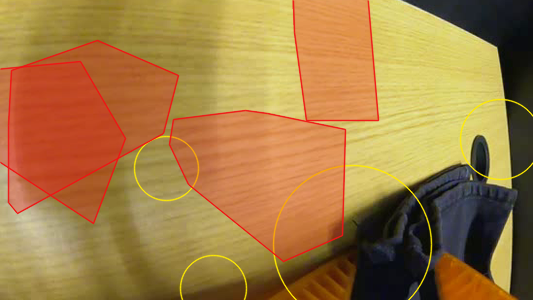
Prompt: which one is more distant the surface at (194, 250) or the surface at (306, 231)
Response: The surface at (306, 231).

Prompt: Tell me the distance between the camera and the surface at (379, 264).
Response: 12.1 centimetres.

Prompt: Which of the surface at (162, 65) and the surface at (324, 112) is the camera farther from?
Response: The surface at (324, 112).

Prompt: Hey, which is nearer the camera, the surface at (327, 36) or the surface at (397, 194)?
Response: The surface at (327, 36).

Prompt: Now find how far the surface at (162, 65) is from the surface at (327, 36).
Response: 8.1 centimetres.

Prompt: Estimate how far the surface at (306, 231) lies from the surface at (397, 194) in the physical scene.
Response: 6.9 centimetres.

